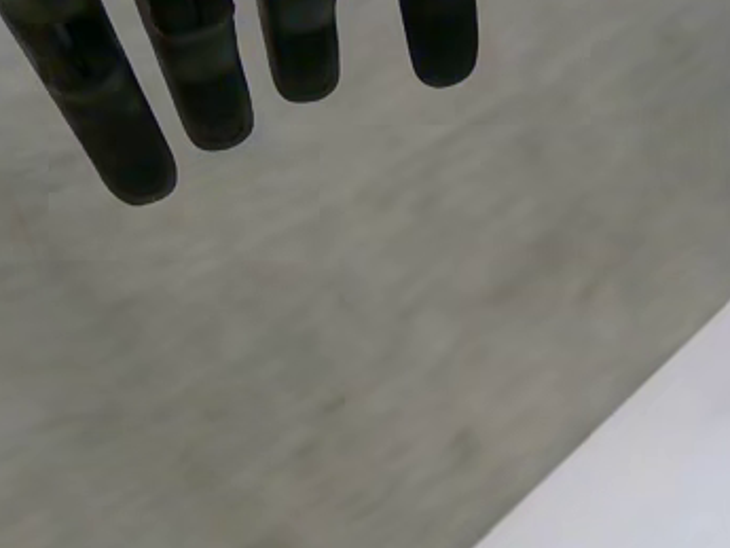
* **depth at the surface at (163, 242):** 64.4 cm
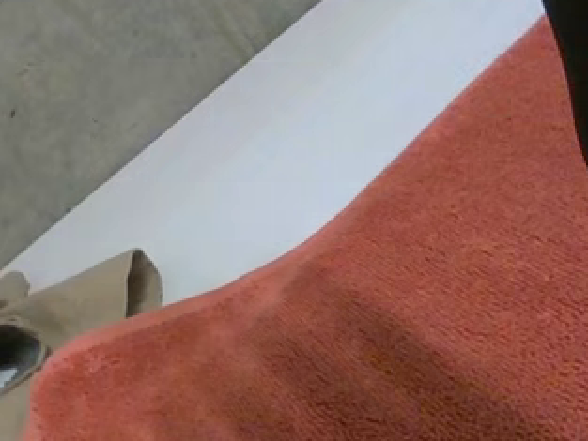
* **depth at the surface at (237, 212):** 43.5 cm
